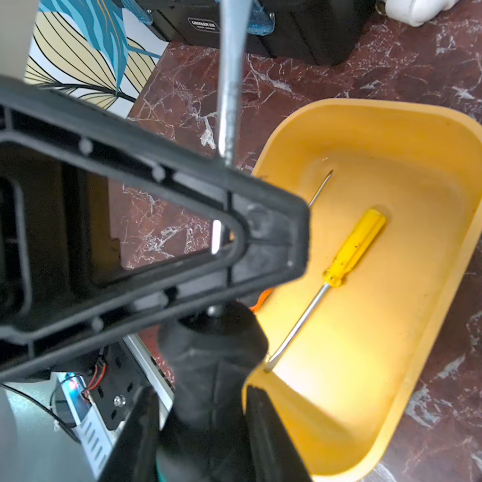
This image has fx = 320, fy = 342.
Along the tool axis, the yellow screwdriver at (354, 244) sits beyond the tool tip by 16 centimetres.
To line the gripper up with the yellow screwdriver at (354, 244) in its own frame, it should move 12 centimetres to the right and 4 centimetres down.
